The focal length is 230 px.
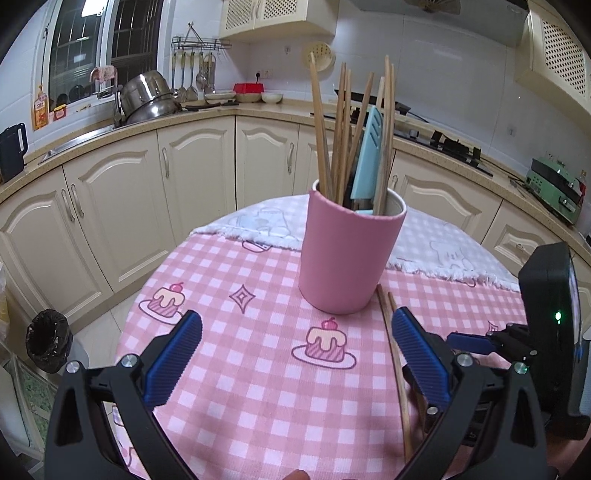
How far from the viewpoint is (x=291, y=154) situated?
96.1 centimetres

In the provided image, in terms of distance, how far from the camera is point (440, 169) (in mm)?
619

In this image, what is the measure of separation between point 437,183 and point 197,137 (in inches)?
39.80

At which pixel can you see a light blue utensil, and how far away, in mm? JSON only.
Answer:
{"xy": [369, 155], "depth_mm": 195}

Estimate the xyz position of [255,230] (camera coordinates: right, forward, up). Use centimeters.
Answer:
(-5.4, 30.8, 1.3)

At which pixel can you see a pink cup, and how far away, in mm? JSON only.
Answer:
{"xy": [346, 256], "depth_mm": 173}

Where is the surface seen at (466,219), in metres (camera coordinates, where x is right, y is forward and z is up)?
(0.573, 0.625, 0.073)

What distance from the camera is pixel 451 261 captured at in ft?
0.96

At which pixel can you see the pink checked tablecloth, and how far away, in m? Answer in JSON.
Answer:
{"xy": [256, 388], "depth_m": 0.148}

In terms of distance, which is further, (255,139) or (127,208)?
(255,139)

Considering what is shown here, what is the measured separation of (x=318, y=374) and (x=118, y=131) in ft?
3.21

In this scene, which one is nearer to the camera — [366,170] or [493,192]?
[366,170]

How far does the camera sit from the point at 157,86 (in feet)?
2.70

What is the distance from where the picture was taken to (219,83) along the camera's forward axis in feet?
4.54

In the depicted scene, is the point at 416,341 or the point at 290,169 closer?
the point at 416,341

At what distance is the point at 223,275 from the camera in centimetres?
24.2

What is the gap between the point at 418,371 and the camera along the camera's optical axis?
0.248 feet

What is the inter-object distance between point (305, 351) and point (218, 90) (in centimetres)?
182.5

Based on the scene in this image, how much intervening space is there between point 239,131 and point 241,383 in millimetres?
1170

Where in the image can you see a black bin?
(49, 339)

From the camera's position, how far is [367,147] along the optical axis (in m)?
0.19
